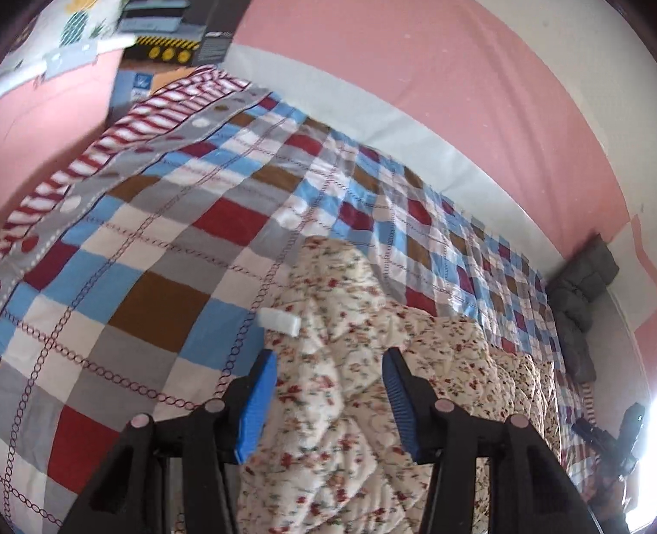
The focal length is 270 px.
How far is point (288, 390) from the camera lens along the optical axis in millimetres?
145

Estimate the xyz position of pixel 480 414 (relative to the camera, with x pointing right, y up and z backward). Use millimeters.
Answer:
(148, -140, -195)

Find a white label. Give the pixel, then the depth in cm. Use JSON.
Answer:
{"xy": [279, 322], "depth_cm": 17.7}

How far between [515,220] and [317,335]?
0.960m

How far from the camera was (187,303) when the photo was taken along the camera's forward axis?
22.0 centimetres

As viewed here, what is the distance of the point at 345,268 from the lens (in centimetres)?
21.8

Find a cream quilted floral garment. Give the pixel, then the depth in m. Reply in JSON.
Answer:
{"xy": [354, 377], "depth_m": 0.178}

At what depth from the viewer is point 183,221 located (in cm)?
27.3

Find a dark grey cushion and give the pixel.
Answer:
(586, 282)

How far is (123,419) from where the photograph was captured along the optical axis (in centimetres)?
12.7

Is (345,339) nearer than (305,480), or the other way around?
(305,480)

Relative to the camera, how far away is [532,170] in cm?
65.2

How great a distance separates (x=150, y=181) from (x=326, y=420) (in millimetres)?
342

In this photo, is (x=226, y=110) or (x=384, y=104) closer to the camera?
(x=226, y=110)

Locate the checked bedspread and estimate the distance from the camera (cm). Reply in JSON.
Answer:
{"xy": [160, 248], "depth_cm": 23.8}

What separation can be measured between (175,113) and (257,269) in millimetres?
389

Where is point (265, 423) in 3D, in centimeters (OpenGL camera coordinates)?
(-3.7, -9.2, -13.3)

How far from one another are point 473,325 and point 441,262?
30.7cm

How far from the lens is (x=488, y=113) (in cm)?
57.7

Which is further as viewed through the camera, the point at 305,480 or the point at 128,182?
the point at 128,182

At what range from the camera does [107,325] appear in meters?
0.163
